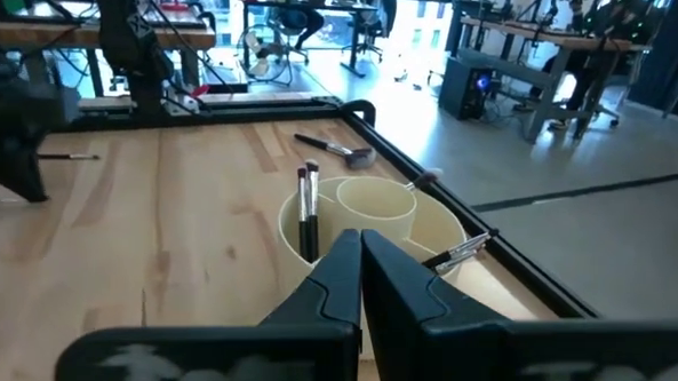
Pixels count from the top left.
Give me the depth of the spot at pixel (588,235). -> It's 2.02 m away.
Is the spot at pixel (44,181) more in the foreground than the spot at pixel (557,8)? -> yes
In this image, is the spot at pixel (79,197) over 0.6 m away from the camera? -> no
am i right that the spot at pixel (328,219) is further from camera than the spot at pixel (559,142) -> no
What's the distance to the spot at pixel (245,64) from the camera position? -> Its depth is about 3.68 m.
